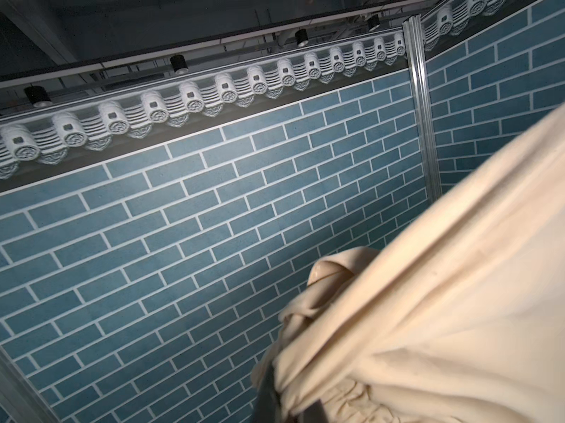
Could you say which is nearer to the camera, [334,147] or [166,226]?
[166,226]

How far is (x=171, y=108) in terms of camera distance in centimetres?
50.3

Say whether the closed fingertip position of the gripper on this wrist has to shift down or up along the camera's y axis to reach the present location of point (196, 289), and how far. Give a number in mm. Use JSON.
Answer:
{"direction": "down", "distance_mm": 123}

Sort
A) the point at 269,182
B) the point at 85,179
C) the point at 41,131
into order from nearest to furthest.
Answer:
the point at 41,131 < the point at 85,179 < the point at 269,182

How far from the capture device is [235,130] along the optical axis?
583mm

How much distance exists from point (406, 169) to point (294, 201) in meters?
0.47

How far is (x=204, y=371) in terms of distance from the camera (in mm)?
589

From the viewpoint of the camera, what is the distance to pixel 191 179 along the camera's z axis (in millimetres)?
551

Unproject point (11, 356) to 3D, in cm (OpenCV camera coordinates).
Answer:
(-50.6, 25.3, 43.0)

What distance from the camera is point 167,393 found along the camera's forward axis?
1.815 ft

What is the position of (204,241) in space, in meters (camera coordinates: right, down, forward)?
(-0.187, 0.071, 0.573)

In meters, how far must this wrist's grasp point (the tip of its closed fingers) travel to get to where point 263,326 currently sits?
0.62

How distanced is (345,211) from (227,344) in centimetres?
49.8

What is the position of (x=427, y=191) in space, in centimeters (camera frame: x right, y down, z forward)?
(53.7, -6.5, 87.6)

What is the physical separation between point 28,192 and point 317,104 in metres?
0.65

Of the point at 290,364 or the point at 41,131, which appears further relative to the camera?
the point at 41,131

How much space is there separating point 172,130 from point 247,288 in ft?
1.30

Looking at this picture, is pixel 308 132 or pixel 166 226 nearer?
pixel 166 226

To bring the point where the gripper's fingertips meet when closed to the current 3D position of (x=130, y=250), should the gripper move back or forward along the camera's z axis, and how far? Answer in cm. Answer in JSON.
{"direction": "forward", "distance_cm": 41.8}

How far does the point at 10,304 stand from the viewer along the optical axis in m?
0.43

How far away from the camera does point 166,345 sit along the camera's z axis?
21.49 inches

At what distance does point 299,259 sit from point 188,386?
417 mm

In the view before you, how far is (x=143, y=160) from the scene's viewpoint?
508mm

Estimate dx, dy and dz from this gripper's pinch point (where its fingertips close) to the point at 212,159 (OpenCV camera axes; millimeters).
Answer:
(-165, -169, 477)

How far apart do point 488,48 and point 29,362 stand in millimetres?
1196

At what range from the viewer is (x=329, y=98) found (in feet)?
2.27

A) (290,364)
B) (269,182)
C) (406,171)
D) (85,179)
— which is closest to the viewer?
(290,364)
